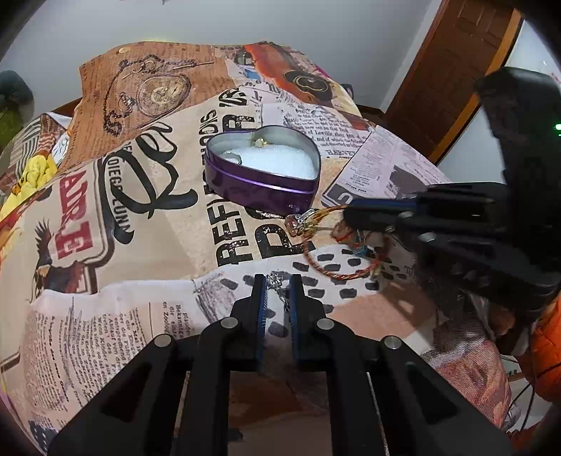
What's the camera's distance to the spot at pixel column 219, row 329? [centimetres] Estimated at 7.4 centimetres.
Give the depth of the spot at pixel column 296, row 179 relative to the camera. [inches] About 5.7 inches.
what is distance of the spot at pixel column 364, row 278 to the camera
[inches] Roughly 5.5 inches.
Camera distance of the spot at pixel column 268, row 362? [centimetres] It's roughly 9.3 centimetres from the lens.
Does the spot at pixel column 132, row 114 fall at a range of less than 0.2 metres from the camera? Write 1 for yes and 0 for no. 0
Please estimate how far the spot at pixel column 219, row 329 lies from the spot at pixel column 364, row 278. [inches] Straight line: 4.1 inches.
